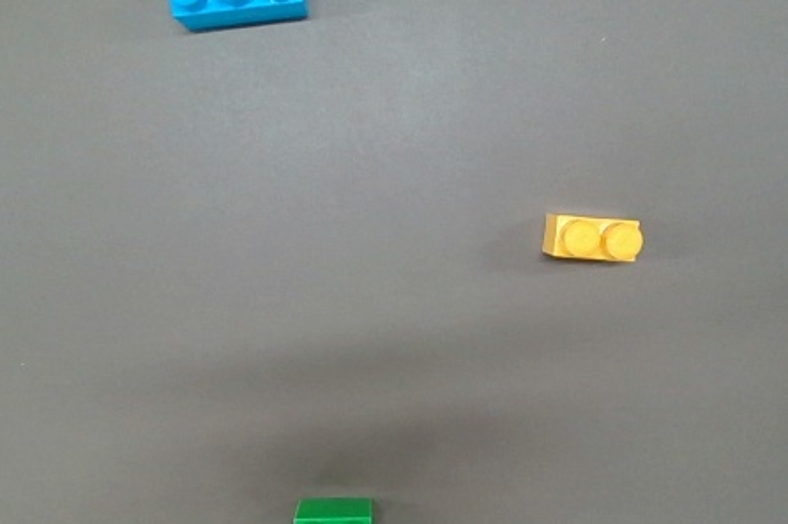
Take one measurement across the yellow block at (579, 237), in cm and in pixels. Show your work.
Physical size ≈ 7.0 cm
Opposite edges: (545, 235), (642, 241)
Apparent size = √((642 - 545)² + (241 - 235)²) = 97 px
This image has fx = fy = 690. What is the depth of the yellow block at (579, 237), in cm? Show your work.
Distance = focal length × physical size / apparent size = 690 × 7.0 / 97 = 49.8 cm
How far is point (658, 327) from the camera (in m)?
0.56
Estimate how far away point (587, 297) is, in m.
0.56
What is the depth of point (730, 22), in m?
0.52
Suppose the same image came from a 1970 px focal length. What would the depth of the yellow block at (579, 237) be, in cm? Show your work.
Distance = focal length × physical size / apparent size = 1970 × 7.0 / 97 = 142.2 cm
